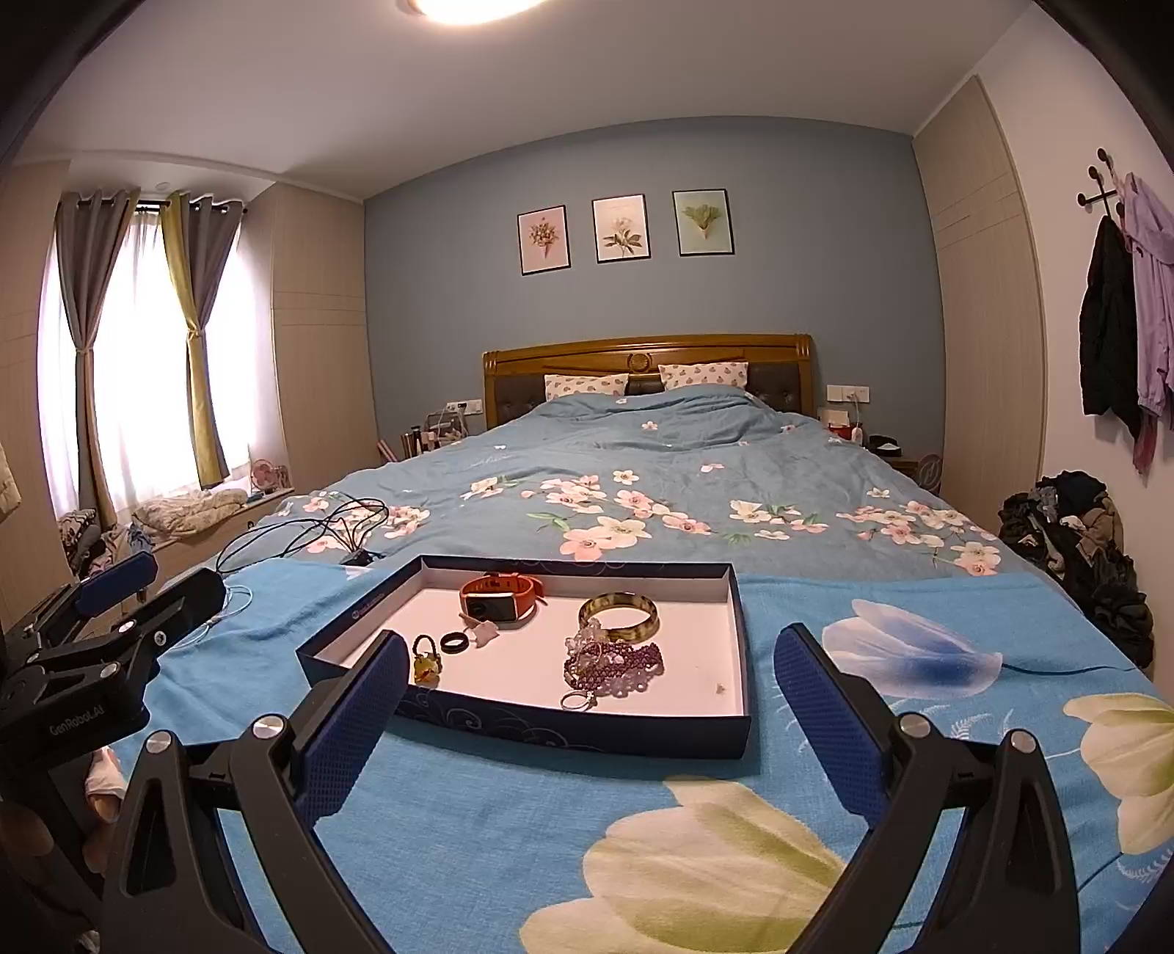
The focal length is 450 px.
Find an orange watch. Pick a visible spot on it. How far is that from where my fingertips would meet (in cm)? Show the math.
Where the fingertips would meet: pixel (593, 632), depth ~ 12.9 cm
Orange watch: pixel (499, 597), depth ~ 35.1 cm
Forward = object depth - fingertip depth = 35.1 - 12.9 = 22.2 cm
Right of the fingertips ~ -7.3 cm
Down from the fingertips ~ 3.5 cm
Straight-line distance = sqrt(forward**2 + right**2 + down**2) = sqrt(22.2**2 + (-7.3)**2 + 3.5**2) = 23.6 cm
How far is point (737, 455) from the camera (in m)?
1.28
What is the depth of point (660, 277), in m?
2.16
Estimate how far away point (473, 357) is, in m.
2.56
